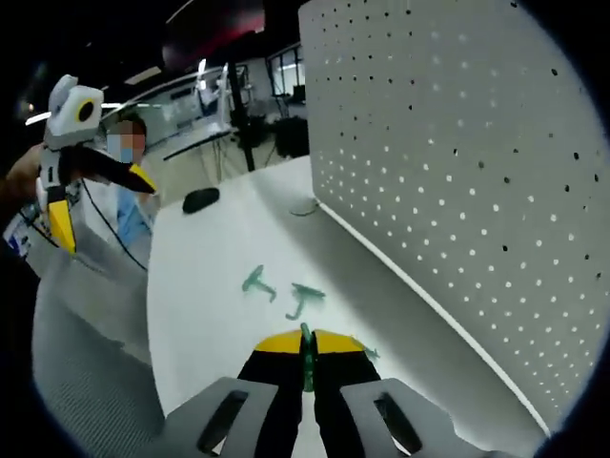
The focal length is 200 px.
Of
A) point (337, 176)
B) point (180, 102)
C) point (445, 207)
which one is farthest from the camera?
point (180, 102)

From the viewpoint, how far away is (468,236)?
144 mm

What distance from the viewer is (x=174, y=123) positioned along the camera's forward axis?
379.0cm

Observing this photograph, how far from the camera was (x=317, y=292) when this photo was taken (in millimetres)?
242

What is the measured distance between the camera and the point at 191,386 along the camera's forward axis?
15.2cm

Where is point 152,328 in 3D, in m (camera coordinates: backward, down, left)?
(-0.203, 0.132, 0.223)

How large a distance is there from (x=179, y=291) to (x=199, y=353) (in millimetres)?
110

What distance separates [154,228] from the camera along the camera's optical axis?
0.382m

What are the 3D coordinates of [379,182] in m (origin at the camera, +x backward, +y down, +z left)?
(-0.226, -0.064, -0.085)

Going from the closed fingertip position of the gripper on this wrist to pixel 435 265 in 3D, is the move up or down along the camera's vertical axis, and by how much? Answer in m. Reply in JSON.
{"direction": "up", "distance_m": 0.022}

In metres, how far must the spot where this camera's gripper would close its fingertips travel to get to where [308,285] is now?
0.130

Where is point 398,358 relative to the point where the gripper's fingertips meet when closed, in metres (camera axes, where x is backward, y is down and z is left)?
(-0.047, 0.077, -0.086)

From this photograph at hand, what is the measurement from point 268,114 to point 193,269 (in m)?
5.089

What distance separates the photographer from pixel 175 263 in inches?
11.64

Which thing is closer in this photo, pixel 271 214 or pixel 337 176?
pixel 337 176

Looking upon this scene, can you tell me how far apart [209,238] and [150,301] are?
16.1 cm

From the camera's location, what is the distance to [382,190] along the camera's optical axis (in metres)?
0.230

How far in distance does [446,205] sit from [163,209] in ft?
1.966

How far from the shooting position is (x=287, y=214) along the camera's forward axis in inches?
14.76

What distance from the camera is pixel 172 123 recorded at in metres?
3.778

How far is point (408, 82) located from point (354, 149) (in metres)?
0.119

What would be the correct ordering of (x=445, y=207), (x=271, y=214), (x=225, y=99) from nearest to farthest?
(x=445, y=207) → (x=271, y=214) → (x=225, y=99)

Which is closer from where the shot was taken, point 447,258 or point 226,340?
point 447,258

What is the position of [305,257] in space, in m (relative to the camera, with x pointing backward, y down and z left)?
(-0.294, 0.030, 0.005)

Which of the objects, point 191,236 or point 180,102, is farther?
point 180,102

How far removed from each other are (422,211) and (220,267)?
0.928ft

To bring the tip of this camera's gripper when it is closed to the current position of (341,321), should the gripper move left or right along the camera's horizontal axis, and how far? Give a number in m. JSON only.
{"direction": "right", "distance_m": 0.027}
